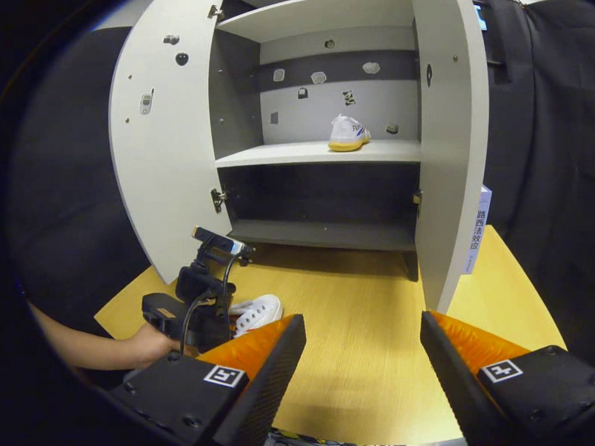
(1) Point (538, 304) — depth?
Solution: 0.299 meters
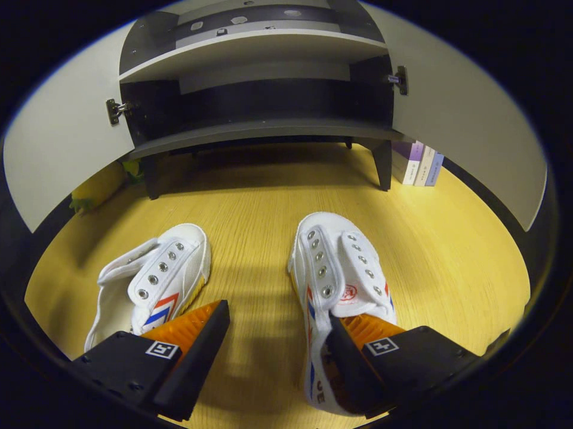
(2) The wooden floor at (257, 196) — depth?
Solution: 0.326 meters
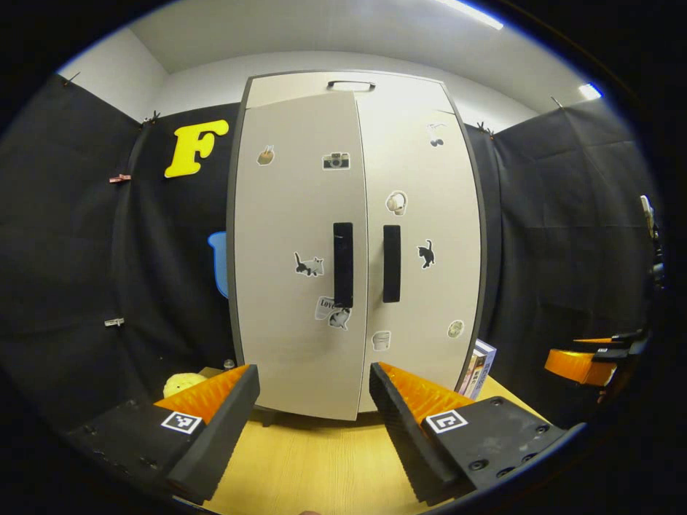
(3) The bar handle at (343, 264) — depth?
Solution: 0.361 meters
